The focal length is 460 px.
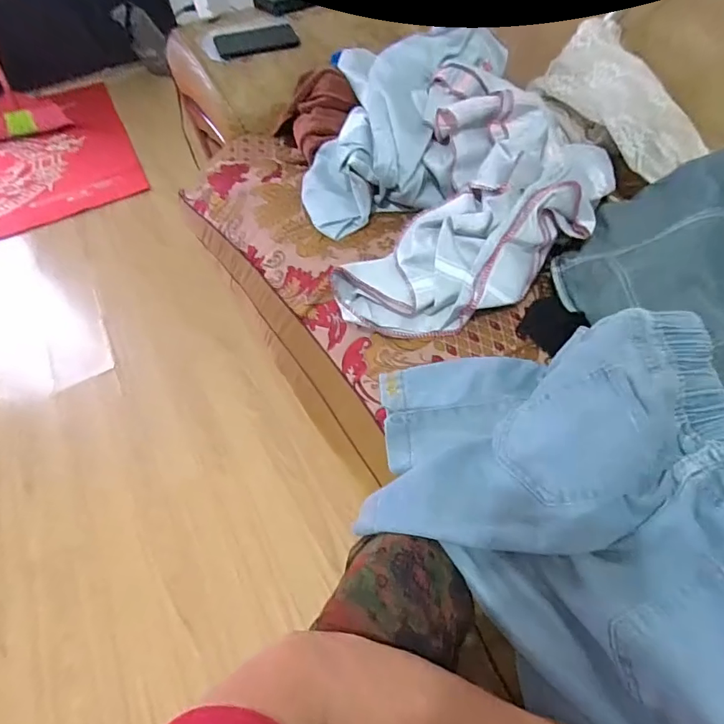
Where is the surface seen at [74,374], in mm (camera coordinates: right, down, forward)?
(-733, 31, 1165)

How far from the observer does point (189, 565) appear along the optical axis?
846 millimetres

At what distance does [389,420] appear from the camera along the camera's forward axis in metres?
0.477

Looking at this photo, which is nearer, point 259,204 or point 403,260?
point 403,260

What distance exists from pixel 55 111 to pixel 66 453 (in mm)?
1839

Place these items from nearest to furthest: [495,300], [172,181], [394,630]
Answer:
[394,630] → [495,300] → [172,181]

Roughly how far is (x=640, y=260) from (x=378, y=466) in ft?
1.234

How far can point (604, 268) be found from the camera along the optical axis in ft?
1.726

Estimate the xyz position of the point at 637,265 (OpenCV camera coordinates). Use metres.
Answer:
(0.308, -0.108, 0.512)

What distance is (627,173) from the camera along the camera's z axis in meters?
0.691

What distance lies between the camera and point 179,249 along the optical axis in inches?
57.94

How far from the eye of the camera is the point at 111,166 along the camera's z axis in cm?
177.9

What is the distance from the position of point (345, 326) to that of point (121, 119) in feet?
6.730

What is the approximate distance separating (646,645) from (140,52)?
2715mm

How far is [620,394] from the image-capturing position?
1.318 feet

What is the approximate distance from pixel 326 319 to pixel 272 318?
0.100 metres

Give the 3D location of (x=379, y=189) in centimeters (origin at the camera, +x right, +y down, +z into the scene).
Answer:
(2.6, -25.4, 67.3)

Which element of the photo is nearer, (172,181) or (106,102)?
(172,181)

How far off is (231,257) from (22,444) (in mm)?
689

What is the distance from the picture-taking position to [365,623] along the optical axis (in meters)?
0.355

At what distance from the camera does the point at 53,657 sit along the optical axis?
30.53 inches

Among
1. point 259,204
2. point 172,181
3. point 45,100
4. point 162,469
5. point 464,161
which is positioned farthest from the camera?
point 45,100

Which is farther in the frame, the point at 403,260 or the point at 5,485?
the point at 5,485
